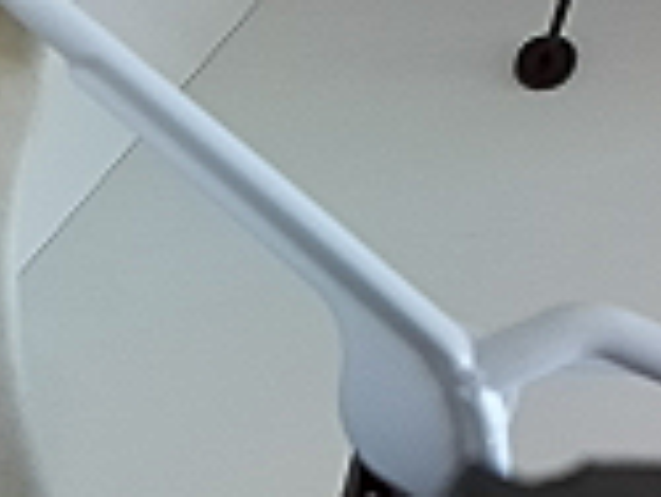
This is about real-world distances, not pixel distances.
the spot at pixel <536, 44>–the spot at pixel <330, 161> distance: 166 mm
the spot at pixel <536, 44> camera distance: 342 mm
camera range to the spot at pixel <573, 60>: 335 mm
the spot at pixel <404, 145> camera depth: 359 mm
